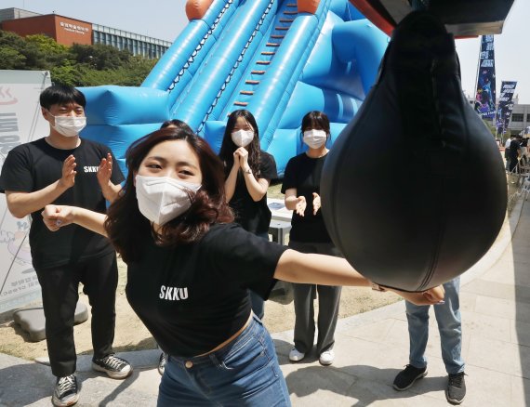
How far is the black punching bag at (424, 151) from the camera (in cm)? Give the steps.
Opposite edges: (414, 12), (414, 291)
True span ≈ 40.0 cm
Span in pixels = 291 - 12 = 279 px
Focal length ≈ 430 px
Depth = focal length · true span / span in pixels = 430 · 40.0 / 279 = 61.6 cm
